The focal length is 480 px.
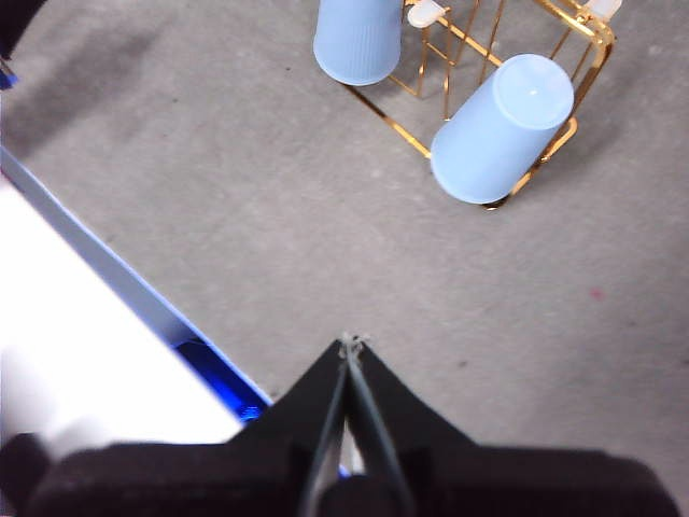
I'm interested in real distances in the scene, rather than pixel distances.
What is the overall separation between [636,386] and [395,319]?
0.207 meters

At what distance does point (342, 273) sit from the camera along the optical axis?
446 mm

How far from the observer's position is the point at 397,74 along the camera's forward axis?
0.503 m

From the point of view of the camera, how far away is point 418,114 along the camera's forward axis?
489 mm

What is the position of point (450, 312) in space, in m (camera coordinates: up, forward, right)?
(-0.050, 0.431, 0.087)

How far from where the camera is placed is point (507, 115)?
1.044ft

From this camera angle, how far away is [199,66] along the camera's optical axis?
51.8 centimetres

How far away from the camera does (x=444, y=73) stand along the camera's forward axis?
501 millimetres

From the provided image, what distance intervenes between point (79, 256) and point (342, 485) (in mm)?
471

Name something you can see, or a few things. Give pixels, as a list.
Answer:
- blue strip (205, 355)

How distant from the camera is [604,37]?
315 millimetres

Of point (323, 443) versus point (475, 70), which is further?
point (475, 70)

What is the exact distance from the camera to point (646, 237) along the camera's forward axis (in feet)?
1.453

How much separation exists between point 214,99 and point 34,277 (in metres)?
0.243

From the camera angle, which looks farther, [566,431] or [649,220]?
[649,220]

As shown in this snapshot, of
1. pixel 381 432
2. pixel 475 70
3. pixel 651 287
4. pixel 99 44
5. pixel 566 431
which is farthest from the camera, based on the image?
pixel 99 44

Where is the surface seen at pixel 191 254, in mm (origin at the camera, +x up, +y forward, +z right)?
(2, 455, -152)

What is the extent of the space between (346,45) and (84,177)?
0.287 meters
